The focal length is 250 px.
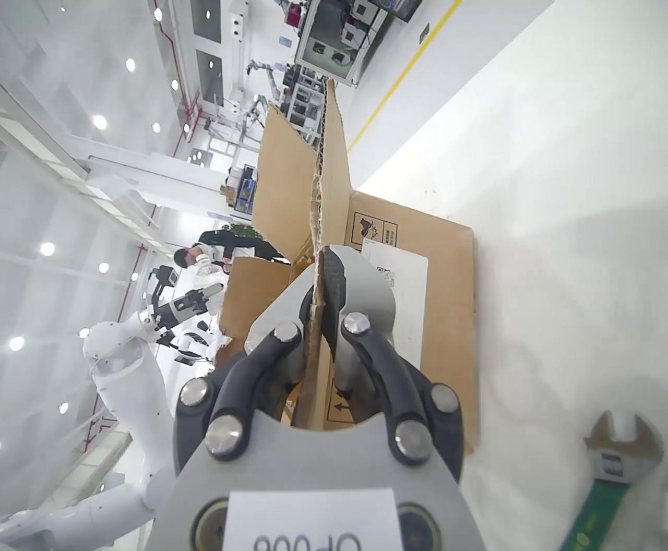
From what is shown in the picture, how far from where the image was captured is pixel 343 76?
327.2cm

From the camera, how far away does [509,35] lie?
1011 mm

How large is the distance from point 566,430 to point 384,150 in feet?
7.19

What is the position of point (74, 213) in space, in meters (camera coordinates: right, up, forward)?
(-4.671, 0.957, 4.429)

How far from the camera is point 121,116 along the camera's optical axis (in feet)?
15.56

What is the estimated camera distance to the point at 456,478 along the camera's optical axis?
0.05 m

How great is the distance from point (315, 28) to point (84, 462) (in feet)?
30.07

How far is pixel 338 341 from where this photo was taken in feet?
0.28

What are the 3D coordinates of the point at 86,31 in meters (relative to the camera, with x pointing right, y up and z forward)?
(-3.760, 3.678, 3.429)

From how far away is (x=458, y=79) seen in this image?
4.301 ft

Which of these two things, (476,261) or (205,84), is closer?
(476,261)

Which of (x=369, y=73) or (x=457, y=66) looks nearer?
(x=457, y=66)

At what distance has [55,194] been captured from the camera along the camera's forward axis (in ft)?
12.96

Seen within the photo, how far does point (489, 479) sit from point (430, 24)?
8.454ft

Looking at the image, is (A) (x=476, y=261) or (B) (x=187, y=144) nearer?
(A) (x=476, y=261)

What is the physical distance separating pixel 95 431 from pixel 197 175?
21.660 ft

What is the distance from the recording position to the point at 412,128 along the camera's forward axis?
1.70 m
